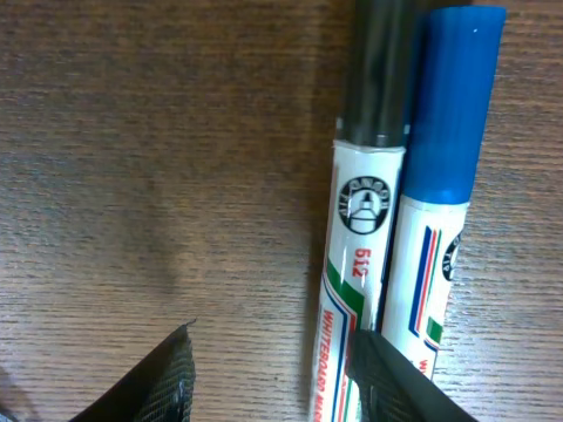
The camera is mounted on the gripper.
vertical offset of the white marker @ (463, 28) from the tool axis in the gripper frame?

7.3 cm up

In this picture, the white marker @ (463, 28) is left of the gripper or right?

right

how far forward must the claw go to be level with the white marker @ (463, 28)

0.7 cm

